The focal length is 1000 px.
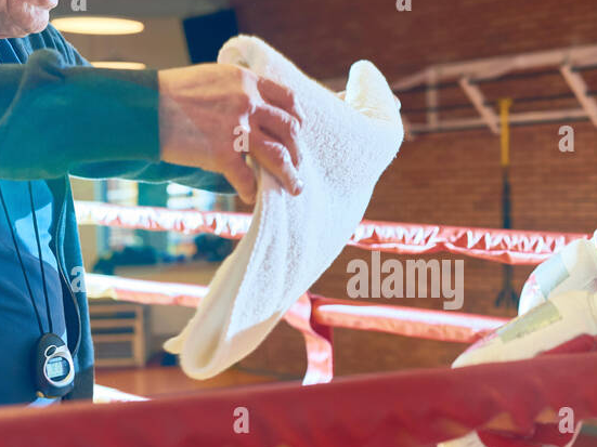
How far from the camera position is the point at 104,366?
1128 cm

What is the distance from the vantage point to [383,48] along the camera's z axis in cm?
948

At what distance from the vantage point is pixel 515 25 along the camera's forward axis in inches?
320

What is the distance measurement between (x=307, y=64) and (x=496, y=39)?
2509mm

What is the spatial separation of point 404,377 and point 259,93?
0.23 metres

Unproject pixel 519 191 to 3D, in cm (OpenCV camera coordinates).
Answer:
(181, -27, 812)

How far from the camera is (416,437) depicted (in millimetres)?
639

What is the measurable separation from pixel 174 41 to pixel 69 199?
11.1 metres

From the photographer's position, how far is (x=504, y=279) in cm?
769

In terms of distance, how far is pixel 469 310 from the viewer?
8.44m

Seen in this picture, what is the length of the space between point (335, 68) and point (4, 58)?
883 centimetres

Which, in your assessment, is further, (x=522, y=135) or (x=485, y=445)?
(x=522, y=135)

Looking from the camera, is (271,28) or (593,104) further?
(271,28)

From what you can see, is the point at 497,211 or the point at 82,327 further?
the point at 497,211

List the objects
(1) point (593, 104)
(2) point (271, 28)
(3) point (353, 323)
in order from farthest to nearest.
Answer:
1. (2) point (271, 28)
2. (1) point (593, 104)
3. (3) point (353, 323)

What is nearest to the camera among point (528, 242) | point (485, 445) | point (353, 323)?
point (485, 445)

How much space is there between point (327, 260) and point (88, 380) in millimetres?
545

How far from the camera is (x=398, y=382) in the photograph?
64cm

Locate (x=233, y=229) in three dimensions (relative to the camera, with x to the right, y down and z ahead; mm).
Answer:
(-142, 17, 2268)

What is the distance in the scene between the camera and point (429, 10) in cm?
894

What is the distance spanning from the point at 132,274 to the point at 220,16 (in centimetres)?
305

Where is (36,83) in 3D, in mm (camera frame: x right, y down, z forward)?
(-176, -93, 718)

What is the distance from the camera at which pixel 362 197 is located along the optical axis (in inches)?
31.9
